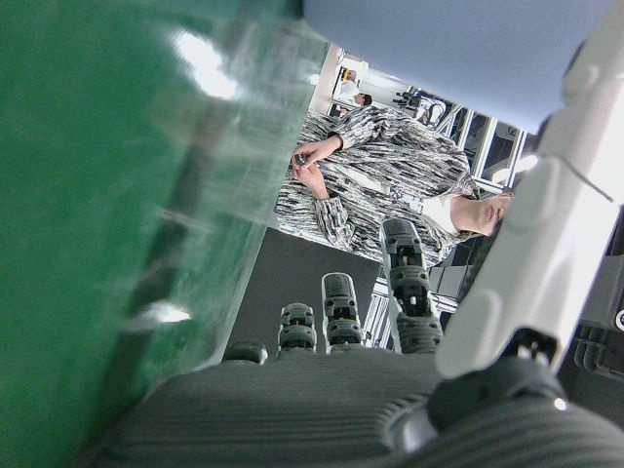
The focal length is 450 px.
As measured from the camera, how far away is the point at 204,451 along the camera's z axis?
0.292 ft

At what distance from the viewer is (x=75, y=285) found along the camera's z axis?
0.07 m

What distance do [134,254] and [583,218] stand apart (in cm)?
8.3

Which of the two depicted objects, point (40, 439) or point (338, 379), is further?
point (338, 379)

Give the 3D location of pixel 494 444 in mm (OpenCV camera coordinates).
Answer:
(28, 32, 70)

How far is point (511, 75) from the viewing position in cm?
15.0

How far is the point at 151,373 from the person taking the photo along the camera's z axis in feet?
0.41

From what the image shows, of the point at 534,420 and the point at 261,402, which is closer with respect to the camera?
the point at 534,420

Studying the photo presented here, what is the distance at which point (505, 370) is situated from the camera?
0.249 ft

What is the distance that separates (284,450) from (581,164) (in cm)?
7.4

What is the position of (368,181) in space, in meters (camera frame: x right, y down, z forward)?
(0.166, -0.169, 1.373)

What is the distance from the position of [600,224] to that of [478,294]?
24 mm

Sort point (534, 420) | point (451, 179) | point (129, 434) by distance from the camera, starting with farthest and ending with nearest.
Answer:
1. point (451, 179)
2. point (129, 434)
3. point (534, 420)

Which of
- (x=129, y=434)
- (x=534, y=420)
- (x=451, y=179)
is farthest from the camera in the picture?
(x=451, y=179)

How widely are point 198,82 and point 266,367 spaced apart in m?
0.07

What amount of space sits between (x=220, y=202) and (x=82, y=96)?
8.9 cm

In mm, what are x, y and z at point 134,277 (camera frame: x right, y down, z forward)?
(-37, 8, 94)

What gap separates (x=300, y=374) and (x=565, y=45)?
12.5 centimetres

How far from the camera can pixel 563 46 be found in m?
0.14

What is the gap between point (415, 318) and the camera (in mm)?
194

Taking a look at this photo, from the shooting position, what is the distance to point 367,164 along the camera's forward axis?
1393 millimetres

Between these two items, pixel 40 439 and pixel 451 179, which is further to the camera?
pixel 451 179

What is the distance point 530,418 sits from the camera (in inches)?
2.76
